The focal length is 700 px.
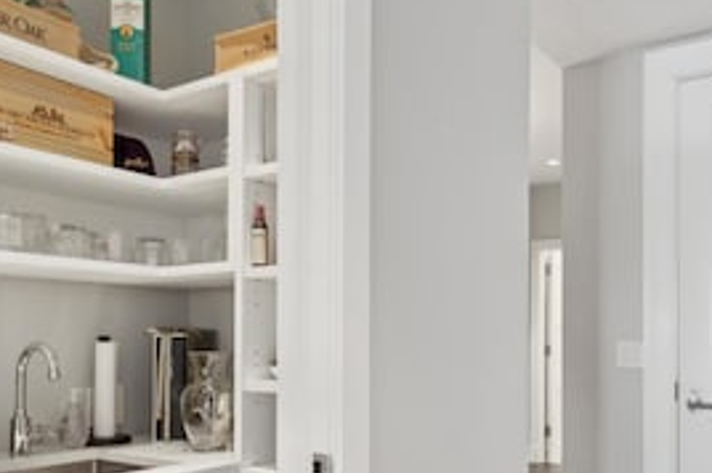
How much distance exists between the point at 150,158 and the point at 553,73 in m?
2.68

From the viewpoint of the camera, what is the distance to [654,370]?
2.94 metres

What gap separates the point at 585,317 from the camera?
3213 mm

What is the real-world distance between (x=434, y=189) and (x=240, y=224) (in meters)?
0.59

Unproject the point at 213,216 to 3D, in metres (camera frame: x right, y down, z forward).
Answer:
(-0.49, -0.05, 2.55)

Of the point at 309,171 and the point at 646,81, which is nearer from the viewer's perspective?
the point at 309,171

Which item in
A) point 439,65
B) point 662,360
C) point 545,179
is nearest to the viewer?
point 439,65

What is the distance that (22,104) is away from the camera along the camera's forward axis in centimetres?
197

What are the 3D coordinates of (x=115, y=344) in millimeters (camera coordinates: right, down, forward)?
(-753, 355, 2254)

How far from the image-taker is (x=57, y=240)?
208cm

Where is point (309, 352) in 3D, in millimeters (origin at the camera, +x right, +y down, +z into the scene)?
(-83, 221, 1295)

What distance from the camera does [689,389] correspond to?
9.40ft

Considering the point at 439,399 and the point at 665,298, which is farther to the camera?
the point at 665,298

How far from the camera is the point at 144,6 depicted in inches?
90.7

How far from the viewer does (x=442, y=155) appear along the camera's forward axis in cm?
163

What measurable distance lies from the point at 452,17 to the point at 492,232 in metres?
0.52

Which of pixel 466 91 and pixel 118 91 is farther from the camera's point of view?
pixel 118 91

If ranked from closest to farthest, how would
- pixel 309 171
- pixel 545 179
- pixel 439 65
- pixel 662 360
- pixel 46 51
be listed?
pixel 309 171, pixel 439 65, pixel 46 51, pixel 662 360, pixel 545 179

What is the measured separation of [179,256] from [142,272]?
0.21 metres

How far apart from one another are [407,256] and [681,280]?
1.97 metres

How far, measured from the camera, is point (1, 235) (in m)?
1.94

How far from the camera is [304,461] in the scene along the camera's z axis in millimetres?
1273

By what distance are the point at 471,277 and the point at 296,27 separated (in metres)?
0.70
